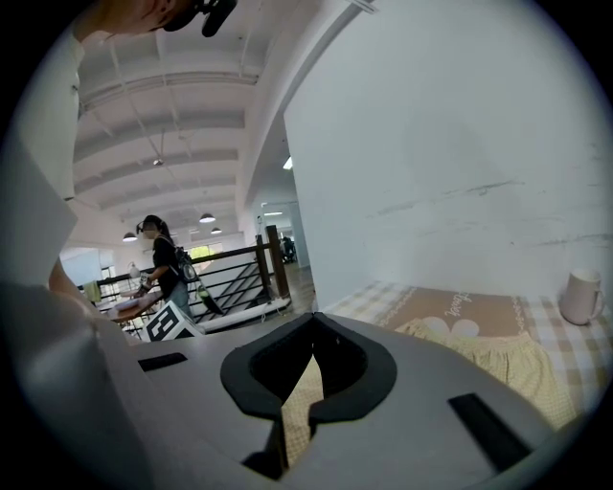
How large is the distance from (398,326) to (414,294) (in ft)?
0.55

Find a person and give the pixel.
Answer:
(164, 260)

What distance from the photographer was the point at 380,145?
1.451ft

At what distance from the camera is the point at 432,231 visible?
36.2 centimetres

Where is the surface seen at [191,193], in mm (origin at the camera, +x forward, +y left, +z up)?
(3864, 4000, 1599)

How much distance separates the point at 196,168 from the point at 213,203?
1496mm

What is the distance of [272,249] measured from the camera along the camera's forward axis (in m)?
2.07

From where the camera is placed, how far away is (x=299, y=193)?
102.2cm

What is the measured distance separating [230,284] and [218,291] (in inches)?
10.67

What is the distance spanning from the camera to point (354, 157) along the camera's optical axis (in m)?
0.55

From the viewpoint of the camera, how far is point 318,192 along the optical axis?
2.699 feet

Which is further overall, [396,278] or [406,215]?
[396,278]

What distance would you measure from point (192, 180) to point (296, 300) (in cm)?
465.5

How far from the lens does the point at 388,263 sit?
519 millimetres

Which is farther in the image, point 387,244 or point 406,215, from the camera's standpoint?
point 387,244

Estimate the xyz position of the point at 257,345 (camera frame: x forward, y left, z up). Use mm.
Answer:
(65, 29, -56)

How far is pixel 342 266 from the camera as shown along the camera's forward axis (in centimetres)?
75.8

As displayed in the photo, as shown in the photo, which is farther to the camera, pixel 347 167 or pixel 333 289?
pixel 333 289
